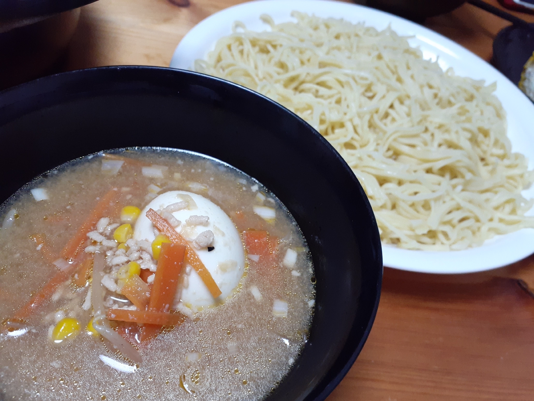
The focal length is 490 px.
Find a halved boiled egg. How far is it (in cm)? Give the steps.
Pixel: (198, 240)
Endpoints: (169, 192), (231, 292)
Size in pixels = sqrt((231 - 169)^2 + (292 - 192)^2) = 118 px
Actual size ≈ 5.2 cm
Depth = focal length * actual size / size in pixels = 490 * 5.2 / 118 = 21.6 cm
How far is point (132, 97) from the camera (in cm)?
21.8
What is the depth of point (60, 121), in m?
0.212
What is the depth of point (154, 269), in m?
0.201
